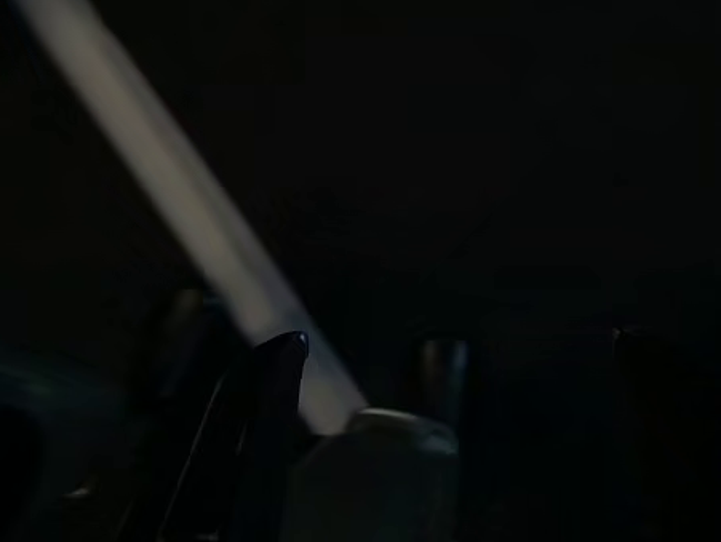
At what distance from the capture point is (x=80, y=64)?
65.9cm

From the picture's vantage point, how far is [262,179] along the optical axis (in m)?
0.647

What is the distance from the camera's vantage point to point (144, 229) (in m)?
0.658

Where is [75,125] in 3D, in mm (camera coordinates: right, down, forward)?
(-288, -148, 662)

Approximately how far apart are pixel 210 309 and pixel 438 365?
236 mm

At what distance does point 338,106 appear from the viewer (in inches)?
25.05

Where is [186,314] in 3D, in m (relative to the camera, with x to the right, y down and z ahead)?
(-0.172, 0.042, 0.646)

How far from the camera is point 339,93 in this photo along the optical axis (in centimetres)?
63.6

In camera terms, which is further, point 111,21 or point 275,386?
point 111,21

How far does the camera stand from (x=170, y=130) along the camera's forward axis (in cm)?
65.0

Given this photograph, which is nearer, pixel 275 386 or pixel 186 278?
pixel 275 386

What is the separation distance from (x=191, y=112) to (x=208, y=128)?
2.4 centimetres

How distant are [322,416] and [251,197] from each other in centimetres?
23.1

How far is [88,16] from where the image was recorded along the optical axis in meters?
0.655

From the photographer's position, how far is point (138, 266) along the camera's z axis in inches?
25.94

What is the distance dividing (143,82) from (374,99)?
23.4 centimetres

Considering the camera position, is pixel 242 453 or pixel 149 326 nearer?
pixel 242 453

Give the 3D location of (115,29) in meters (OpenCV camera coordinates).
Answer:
(-0.246, -0.243, 0.653)

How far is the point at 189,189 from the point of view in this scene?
65.4cm

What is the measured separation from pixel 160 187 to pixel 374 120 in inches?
8.92

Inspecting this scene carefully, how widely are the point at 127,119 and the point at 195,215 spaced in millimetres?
120
